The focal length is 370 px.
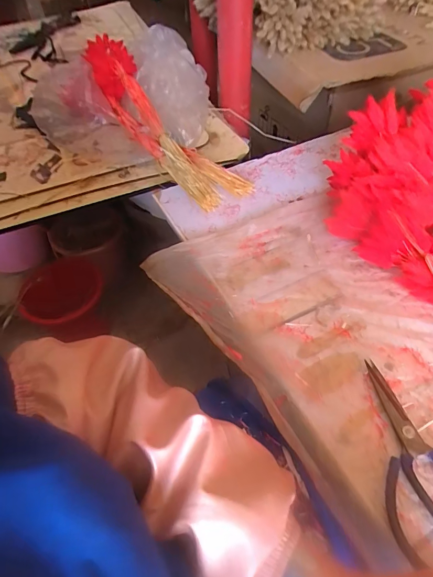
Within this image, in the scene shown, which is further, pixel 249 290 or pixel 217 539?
pixel 249 290

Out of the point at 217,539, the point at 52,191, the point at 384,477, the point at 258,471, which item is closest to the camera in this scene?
the point at 217,539

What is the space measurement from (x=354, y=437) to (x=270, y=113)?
1.039 metres

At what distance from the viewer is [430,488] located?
0.343 metres

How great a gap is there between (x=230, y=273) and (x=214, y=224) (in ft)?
0.389

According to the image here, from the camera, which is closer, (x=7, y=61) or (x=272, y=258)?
(x=272, y=258)

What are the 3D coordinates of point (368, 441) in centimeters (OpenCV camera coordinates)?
(15.3, 15.4, 36.9)

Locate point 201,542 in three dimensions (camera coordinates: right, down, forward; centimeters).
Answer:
(-1.0, 16.5, 23.8)

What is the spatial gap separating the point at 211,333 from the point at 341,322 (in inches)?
6.44

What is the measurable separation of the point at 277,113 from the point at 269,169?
545 mm

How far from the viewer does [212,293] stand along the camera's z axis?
49.6cm

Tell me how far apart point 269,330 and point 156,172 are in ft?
1.514

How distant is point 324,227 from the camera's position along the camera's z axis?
562 mm

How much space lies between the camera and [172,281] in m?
0.508

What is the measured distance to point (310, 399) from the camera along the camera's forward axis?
1.303 ft

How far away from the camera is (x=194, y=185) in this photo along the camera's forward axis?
604 mm

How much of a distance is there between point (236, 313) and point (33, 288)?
2.049 ft

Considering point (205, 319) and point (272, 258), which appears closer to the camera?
point (205, 319)

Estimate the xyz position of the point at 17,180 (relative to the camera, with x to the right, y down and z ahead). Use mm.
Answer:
(-404, -219, 745)

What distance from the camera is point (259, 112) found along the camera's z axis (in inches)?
45.98

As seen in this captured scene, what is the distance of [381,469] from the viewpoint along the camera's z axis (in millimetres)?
351

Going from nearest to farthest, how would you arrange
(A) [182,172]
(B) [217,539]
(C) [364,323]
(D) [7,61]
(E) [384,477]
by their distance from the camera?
1. (B) [217,539]
2. (E) [384,477]
3. (C) [364,323]
4. (A) [182,172]
5. (D) [7,61]

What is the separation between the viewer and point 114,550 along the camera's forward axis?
0.183 metres
